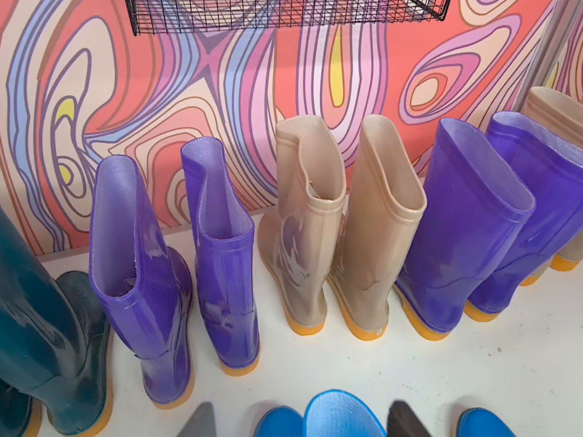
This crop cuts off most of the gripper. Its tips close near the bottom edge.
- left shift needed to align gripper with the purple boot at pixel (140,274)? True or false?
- True
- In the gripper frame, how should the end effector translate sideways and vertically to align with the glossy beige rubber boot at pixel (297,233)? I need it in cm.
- Left by 0.4cm, down by 11.7cm
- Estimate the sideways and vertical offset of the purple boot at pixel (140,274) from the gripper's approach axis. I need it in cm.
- Left by 12.5cm, down by 7.9cm
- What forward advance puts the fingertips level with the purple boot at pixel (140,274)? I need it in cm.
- 17.4cm
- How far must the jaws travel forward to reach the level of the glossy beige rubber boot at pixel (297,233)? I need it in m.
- 0.301m
